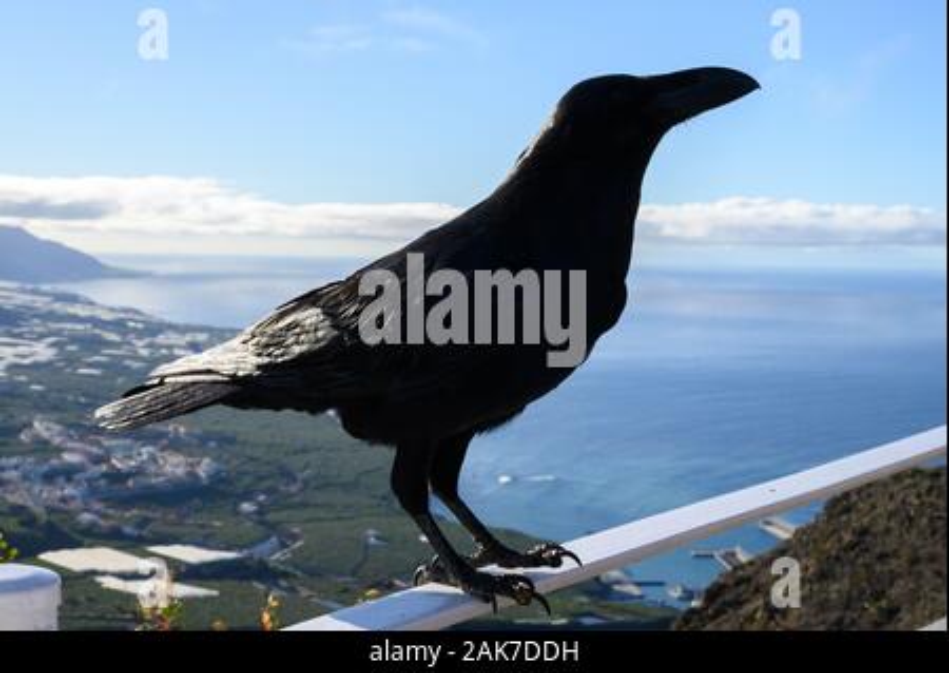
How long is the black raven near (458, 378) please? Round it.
I'd put the black raven near (458, 378) at 54 centimetres.
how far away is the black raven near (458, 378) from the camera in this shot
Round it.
It's 132 centimetres away.
